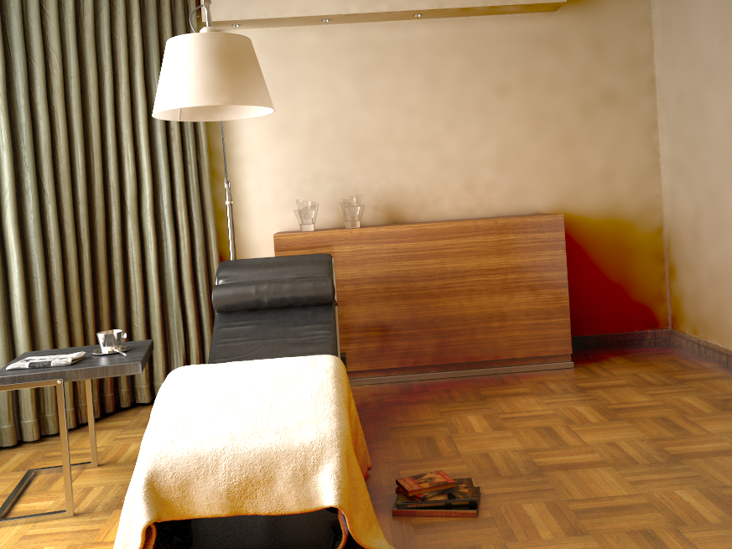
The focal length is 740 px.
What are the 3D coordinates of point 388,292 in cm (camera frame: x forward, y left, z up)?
(425, -13, -10)

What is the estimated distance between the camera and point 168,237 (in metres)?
4.18

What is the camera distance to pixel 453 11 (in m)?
4.39

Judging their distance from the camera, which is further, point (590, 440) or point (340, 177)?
point (340, 177)

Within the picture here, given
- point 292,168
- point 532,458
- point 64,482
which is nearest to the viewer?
point 64,482

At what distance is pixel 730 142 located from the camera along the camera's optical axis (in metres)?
3.85

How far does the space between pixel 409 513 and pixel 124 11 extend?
9.87 feet

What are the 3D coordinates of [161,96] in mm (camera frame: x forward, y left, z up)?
(2600, 727, 631)

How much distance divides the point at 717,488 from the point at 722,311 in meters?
1.84

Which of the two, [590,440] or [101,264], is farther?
[101,264]

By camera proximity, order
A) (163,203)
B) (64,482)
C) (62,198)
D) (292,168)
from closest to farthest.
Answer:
1. (64,482)
2. (62,198)
3. (163,203)
4. (292,168)

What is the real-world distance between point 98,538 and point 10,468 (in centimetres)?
102

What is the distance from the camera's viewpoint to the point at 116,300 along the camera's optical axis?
4034 millimetres

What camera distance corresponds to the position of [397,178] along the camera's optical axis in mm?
4628

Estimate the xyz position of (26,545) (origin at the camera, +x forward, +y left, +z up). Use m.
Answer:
(2.50, 1.11, -0.88)

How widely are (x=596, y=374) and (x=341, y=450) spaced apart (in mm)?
2402

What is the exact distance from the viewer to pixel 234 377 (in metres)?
2.48

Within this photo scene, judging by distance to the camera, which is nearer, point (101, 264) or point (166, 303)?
point (101, 264)

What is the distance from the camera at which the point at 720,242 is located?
4.06 m

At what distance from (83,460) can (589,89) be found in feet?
11.7

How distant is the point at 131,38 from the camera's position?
13.1ft

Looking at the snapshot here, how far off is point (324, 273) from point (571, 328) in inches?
76.2

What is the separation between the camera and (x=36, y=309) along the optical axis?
3.63 metres
